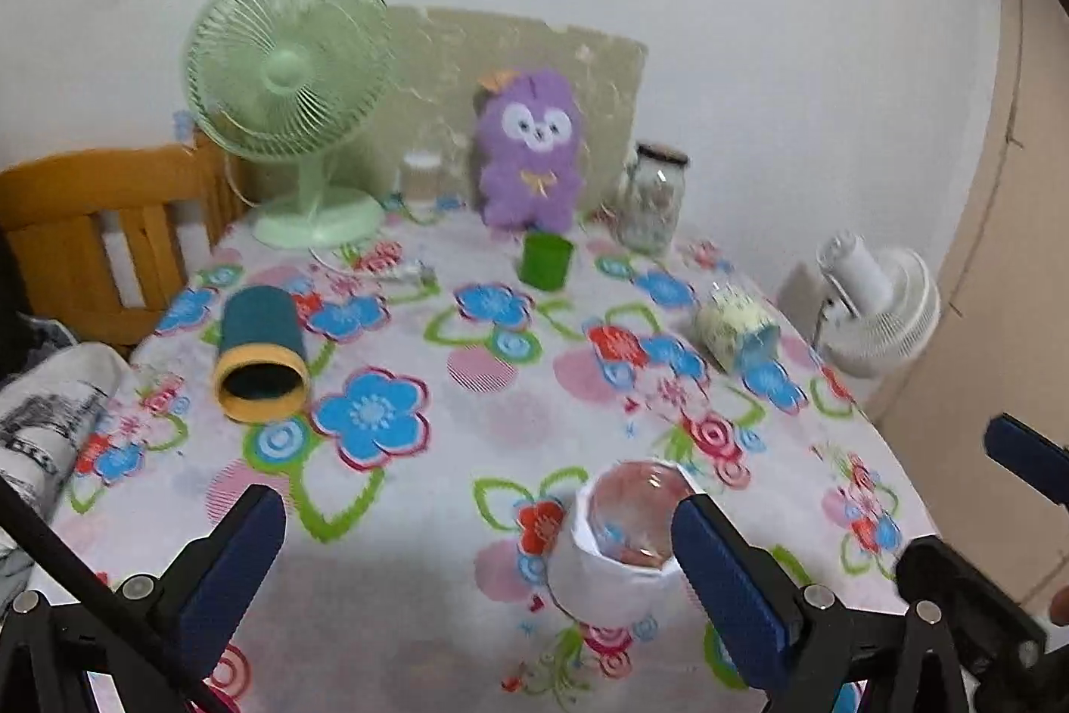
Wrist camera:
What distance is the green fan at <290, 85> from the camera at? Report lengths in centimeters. around 34.9 cm
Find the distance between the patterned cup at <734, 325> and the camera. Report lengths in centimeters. around 36.3 cm
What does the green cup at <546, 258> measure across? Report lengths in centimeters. around 4.9 cm
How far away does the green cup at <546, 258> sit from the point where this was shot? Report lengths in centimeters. around 44.7 cm
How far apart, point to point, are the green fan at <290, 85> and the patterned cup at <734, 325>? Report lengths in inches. around 17.9 in
